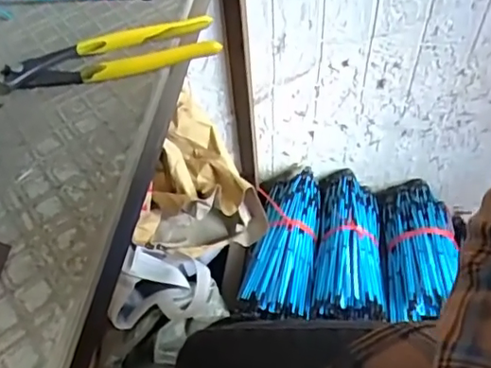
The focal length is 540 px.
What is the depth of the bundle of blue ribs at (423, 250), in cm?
96.7
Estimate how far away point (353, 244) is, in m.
0.941
